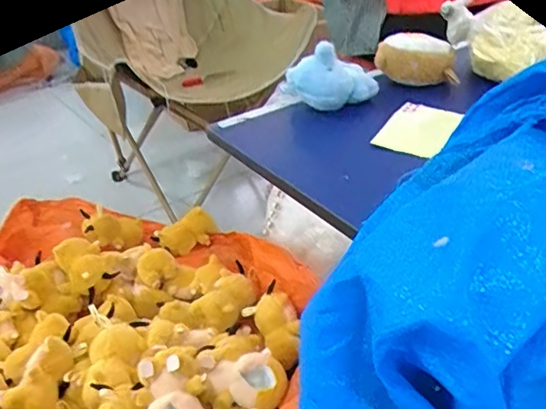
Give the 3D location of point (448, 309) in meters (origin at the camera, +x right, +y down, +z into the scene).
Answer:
(0.087, 0.052, 0.272)

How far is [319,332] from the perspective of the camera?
0.37 m

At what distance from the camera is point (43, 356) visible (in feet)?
2.97

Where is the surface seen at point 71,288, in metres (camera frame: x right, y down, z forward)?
(-0.406, 0.170, 1.109)

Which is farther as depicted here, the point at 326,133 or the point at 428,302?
the point at 326,133

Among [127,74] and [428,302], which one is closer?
[428,302]

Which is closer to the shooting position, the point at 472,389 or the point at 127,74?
the point at 472,389

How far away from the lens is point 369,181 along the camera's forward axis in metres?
0.86

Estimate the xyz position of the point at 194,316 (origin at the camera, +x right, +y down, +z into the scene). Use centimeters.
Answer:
(-15.1, 21.4, 105.4)

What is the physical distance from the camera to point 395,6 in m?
1.46

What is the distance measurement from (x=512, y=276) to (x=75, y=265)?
1001 millimetres

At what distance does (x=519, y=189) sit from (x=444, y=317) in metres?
0.09

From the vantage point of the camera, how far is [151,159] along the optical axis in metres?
1.67

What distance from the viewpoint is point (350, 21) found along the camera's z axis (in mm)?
1626

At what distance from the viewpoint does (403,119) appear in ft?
2.19

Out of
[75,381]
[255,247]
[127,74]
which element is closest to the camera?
[75,381]

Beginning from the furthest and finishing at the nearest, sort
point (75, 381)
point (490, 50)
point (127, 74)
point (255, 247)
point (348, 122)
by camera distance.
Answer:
1. point (127, 74)
2. point (255, 247)
3. point (75, 381)
4. point (348, 122)
5. point (490, 50)

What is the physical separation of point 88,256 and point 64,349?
0.23m

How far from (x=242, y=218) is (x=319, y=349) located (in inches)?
52.56

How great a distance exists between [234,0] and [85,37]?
0.43 m

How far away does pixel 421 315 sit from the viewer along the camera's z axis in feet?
0.90

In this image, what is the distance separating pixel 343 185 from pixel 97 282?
553mm

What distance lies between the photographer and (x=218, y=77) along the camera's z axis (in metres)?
1.55
